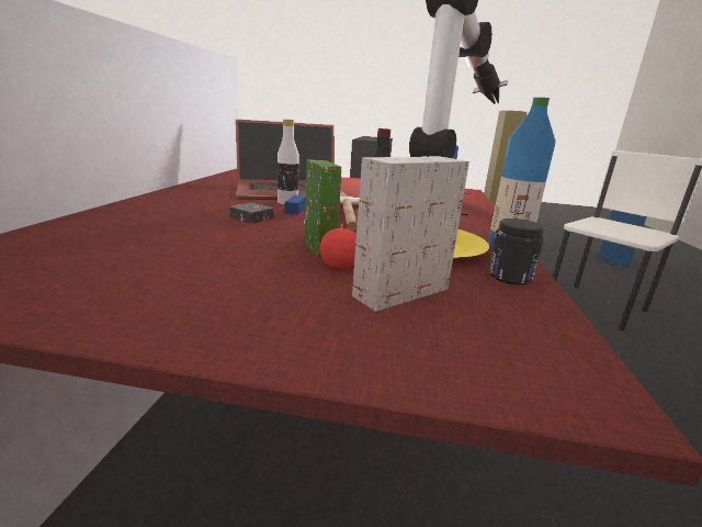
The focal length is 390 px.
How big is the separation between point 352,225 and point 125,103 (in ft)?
2.268

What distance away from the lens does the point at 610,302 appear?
7.652 ft

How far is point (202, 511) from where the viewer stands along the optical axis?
38.61 inches

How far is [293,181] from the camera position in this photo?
1116 millimetres

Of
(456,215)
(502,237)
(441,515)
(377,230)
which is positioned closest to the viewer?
(377,230)

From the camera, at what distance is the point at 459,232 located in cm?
90.3

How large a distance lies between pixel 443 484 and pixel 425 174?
3.113ft

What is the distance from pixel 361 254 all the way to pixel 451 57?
669 mm

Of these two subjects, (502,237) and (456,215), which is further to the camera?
(502,237)

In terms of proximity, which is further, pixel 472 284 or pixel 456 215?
pixel 472 284

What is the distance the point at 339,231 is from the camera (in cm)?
67.3

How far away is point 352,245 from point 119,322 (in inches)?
13.97

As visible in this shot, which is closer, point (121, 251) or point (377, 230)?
point (377, 230)

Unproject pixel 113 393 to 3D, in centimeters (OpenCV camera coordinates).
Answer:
(-67.6, 37.0, 111.5)

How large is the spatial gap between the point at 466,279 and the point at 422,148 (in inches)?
18.80

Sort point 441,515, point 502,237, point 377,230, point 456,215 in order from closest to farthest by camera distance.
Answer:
point 377,230
point 456,215
point 502,237
point 441,515

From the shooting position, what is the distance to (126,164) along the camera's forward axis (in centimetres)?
105.8

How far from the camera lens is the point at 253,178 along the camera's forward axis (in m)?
1.363

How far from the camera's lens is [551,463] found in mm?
1189

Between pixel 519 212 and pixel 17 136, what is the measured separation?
1.005 meters

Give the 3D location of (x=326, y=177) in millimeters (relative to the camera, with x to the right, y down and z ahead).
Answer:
(-44, -152, 691)

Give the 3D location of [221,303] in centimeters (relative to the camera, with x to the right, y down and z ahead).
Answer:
(-18.2, 5.6, 54.7)

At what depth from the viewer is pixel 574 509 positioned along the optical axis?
105.0cm
